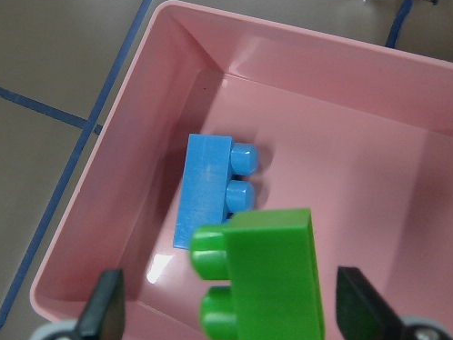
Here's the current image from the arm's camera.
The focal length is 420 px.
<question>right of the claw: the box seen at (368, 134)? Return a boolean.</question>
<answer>true</answer>
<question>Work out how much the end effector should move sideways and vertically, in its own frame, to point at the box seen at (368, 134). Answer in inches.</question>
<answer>5.1 in right, 1.4 in up</answer>
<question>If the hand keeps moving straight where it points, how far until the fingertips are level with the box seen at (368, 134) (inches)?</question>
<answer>7.8 in</answer>
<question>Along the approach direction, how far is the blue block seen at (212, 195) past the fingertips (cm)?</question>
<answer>18.1 cm</answer>
